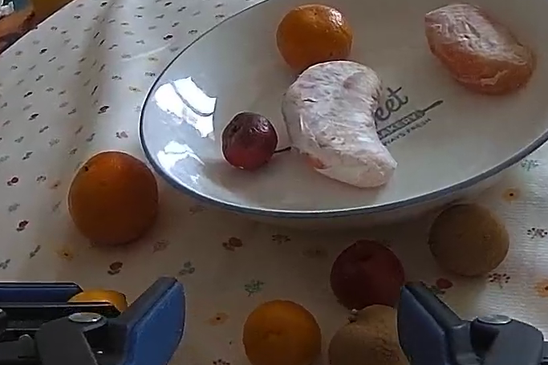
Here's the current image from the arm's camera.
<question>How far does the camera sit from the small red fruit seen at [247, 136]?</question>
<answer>26.7 cm</answer>
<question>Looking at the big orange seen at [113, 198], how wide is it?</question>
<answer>4.2 cm</answer>
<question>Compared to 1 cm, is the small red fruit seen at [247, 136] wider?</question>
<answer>Yep</answer>
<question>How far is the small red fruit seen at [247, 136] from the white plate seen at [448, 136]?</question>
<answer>9.0 cm</answer>
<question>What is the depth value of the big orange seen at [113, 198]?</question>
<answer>25.4 cm</answer>
